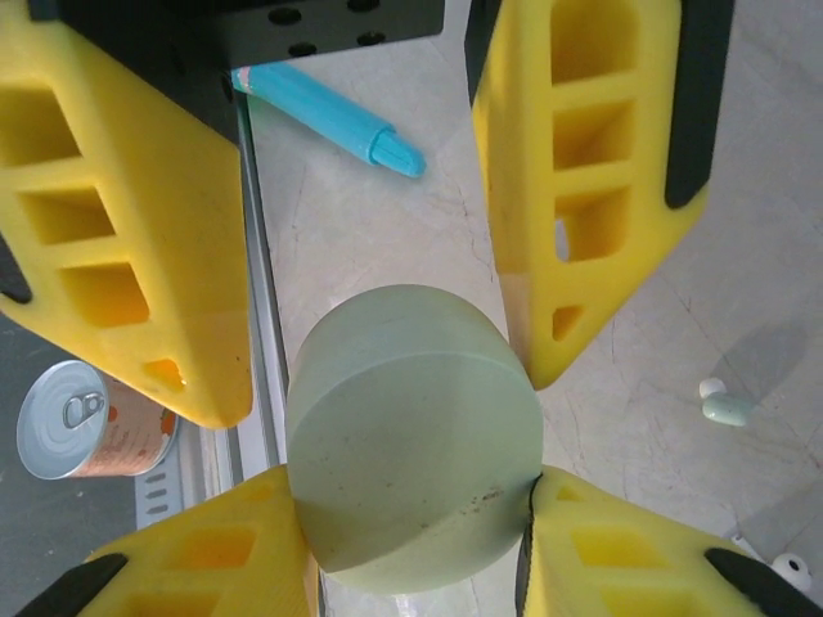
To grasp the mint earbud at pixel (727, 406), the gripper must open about 1.7 centimeters.
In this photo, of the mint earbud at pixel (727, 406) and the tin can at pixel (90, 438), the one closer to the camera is the mint earbud.
